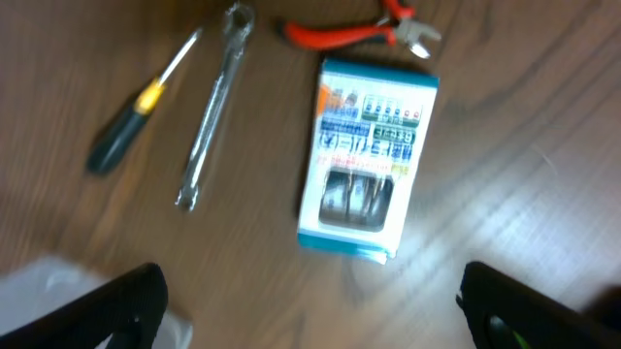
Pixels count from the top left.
> How far off is the pliers from whoever took this picture?
A) 0.136 metres
B) 0.484 metres
C) 0.208 metres
D) 0.317 metres
C
> Any idea how wide the package near [375, 100] is?
A) 0.278 metres
B) 0.037 metres
C) 0.073 metres
D) 0.142 metres
C
> the depth at the package near [375, 100]?
A) 0.125 metres
B) 0.045 metres
C) 0.075 metres
D) 0.206 metres
D
